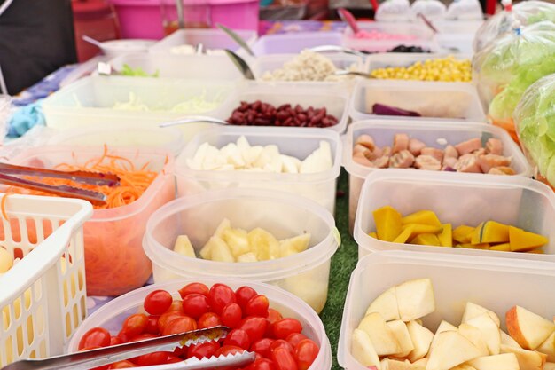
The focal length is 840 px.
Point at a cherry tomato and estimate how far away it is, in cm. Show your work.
Location: (180, 326)
Endpoints: (162, 332), (196, 321)
Size in pixels = √((196 - 162)² + (332 - 321)²) = 36 px
Actual size ≈ 2.9 cm
Distance = focal length × actual size / size in pixels = 840 × 2.9 / 36 = 67.7 cm
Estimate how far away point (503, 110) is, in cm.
99.5
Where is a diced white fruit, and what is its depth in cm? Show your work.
Location: (379, 334)
Endpoints: (366, 315), (394, 353)
Size in pixels = √((394 - 366)² + (353 - 315)²) = 47 px
Actual size ≈ 4.0 cm
Distance = focal length × actual size / size in pixels = 840 × 4.0 / 47 = 71.5 cm
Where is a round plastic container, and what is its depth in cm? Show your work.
Location: (246, 217)
Endpoints: (146, 228), (336, 249)
Size in pixels = √((336 - 146)² + (249 - 228)²) = 191 px
Actual size ≈ 19.0 cm
Distance = focal length × actual size / size in pixels = 840 × 19.0 / 191 = 83.6 cm
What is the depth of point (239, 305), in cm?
71.0
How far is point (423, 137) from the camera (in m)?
1.05
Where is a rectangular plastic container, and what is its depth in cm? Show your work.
Location: (121, 90)
Endpoints: (42, 107), (232, 90)
Size in pixels = √((232 - 42)² + (107 - 90)²) = 191 px
Actual size ≈ 27.8 cm
Distance = focal length × actual size / size in pixels = 840 × 27.8 / 191 = 122.3 cm
